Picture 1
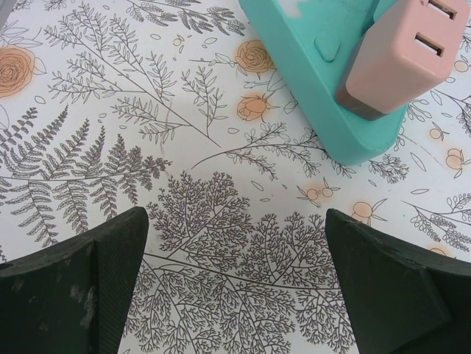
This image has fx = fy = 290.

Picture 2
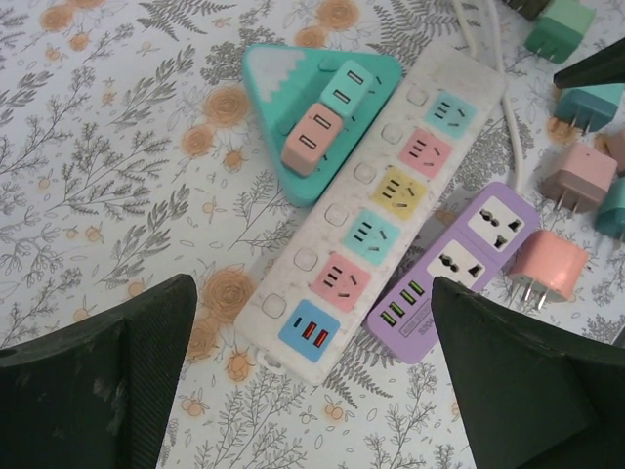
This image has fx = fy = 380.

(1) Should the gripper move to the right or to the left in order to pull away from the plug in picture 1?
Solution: left
